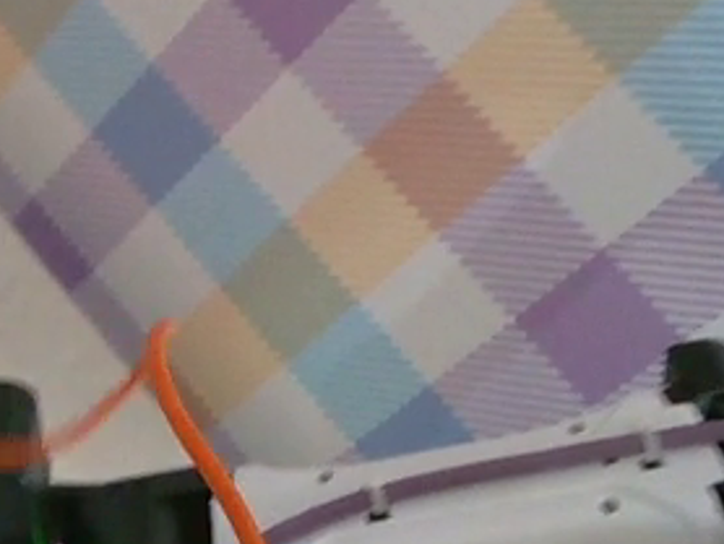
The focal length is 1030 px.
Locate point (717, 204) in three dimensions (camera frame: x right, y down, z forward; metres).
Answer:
(0.246, -0.048, 0.737)

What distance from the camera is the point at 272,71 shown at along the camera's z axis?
0.811 metres

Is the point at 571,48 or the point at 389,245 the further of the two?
the point at 389,245

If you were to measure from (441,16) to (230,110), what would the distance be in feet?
0.618

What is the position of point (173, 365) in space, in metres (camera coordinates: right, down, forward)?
(-0.168, 0.083, 0.898)

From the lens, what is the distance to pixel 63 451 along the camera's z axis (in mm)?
713

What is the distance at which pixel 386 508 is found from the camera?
0.364 meters

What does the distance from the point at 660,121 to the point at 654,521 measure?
443 mm

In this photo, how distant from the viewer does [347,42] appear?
2.581ft

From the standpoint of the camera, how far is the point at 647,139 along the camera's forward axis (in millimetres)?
740

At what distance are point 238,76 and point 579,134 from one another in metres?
0.272

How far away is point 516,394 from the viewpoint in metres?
0.813

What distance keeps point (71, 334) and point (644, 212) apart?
44.5 cm

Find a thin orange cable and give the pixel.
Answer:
[217,462]

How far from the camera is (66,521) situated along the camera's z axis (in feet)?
1.214

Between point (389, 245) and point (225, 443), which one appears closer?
point (389, 245)

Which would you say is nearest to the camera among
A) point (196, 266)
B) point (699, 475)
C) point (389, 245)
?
point (699, 475)

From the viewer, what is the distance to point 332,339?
2.783 feet
